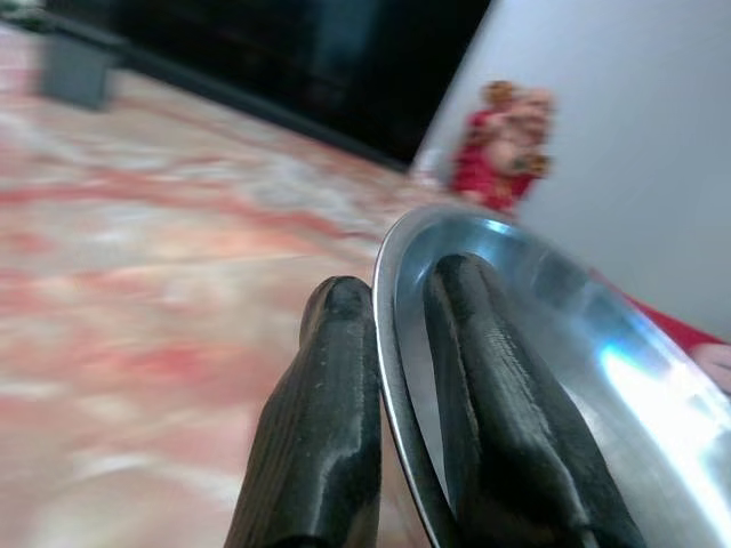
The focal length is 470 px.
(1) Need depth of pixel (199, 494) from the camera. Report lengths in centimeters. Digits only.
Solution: 20.0
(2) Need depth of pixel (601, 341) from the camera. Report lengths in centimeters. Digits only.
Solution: 19.7
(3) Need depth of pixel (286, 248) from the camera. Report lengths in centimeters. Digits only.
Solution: 42.6
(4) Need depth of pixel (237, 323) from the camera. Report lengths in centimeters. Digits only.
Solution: 30.8
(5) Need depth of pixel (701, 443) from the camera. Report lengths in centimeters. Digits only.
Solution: 17.2
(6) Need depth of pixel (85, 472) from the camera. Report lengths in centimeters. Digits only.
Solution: 18.9
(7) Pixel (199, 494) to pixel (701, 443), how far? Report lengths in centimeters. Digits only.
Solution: 20.4
